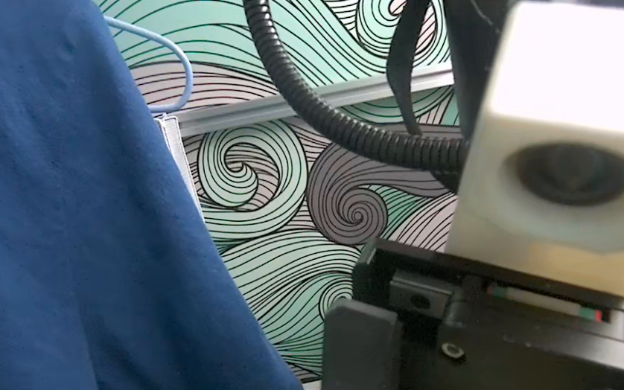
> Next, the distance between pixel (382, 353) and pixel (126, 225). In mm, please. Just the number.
170
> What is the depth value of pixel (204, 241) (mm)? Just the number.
263
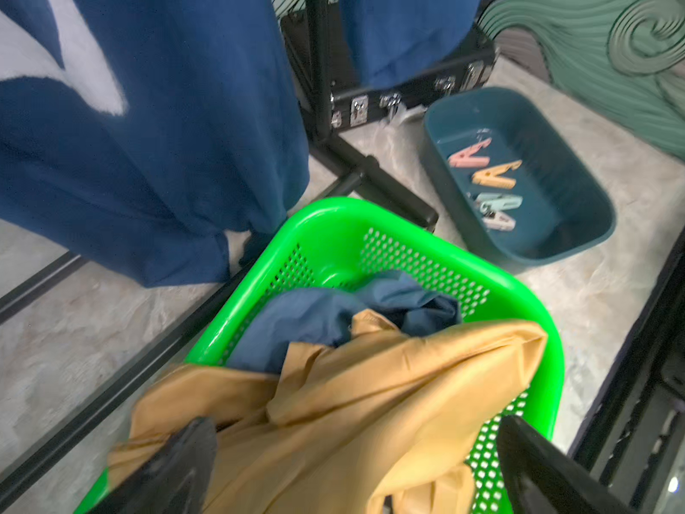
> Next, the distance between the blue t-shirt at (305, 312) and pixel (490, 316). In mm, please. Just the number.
181
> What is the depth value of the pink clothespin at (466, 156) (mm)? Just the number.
427
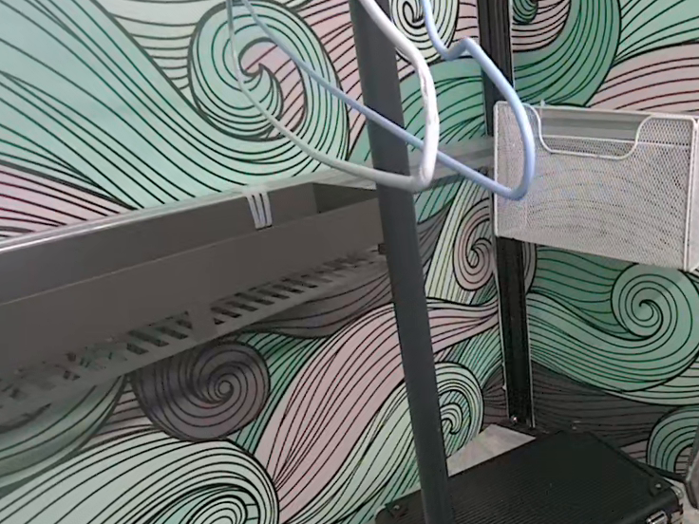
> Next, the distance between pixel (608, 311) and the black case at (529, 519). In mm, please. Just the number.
349
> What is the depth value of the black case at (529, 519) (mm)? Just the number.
656
